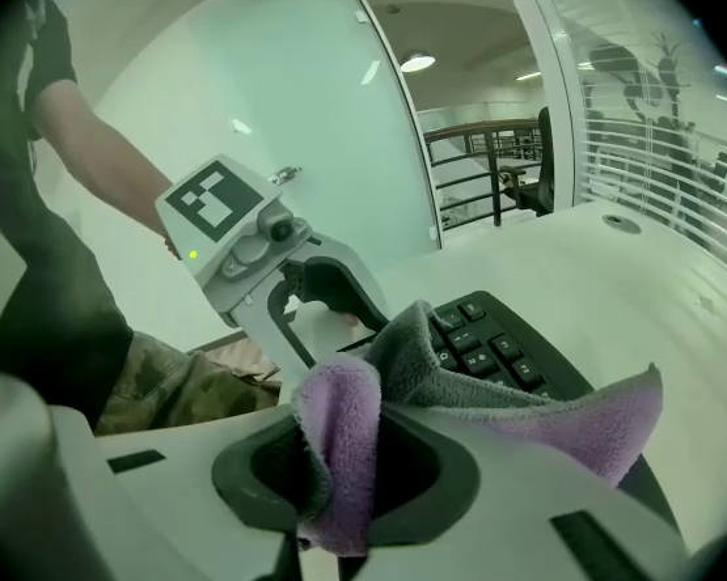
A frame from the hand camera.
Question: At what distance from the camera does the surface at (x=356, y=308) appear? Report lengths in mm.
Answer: The depth of the surface at (x=356, y=308) is 180mm.

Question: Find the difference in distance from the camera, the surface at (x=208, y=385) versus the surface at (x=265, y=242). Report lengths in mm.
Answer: How much farther the surface at (x=208, y=385) is than the surface at (x=265, y=242) from the camera: 52mm.

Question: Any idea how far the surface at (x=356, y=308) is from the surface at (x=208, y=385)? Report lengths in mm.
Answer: The surface at (x=356, y=308) and the surface at (x=208, y=385) sit about 206mm from each other.

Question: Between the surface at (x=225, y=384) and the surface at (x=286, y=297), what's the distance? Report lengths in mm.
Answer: Between the surface at (x=225, y=384) and the surface at (x=286, y=297), the distance is 167mm.

